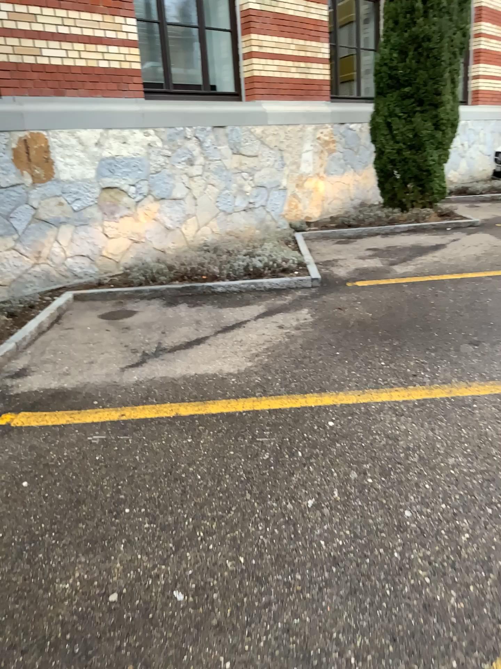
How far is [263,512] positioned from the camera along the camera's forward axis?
211 cm

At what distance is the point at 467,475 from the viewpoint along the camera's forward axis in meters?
2.20

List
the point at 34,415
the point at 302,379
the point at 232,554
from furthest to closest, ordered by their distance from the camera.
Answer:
the point at 302,379 > the point at 34,415 > the point at 232,554

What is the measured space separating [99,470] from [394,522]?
1268 millimetres

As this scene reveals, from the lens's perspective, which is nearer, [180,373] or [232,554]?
[232,554]

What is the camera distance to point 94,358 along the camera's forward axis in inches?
148

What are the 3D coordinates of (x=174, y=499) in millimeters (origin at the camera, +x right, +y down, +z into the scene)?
(-299, 689, 2227)

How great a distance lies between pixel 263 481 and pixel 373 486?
444mm

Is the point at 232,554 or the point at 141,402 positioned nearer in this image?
the point at 232,554

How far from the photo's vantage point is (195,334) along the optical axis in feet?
13.4

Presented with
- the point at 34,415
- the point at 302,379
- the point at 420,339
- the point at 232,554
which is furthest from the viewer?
the point at 420,339

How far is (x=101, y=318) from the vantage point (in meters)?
4.55

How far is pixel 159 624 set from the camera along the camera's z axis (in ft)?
5.42

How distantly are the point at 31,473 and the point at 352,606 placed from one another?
151 cm

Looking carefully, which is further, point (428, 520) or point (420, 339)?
point (420, 339)

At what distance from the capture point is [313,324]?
162 inches

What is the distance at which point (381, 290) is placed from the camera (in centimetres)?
480

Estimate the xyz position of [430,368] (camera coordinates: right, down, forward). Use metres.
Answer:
(1.05, 0.24, 3.21)

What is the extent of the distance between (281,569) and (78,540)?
0.76 meters

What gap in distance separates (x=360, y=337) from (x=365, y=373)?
60cm

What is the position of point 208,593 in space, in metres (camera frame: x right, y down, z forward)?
(-0.13, 0.84, 1.75)

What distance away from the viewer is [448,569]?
5.79ft

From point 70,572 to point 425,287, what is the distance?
3769 mm
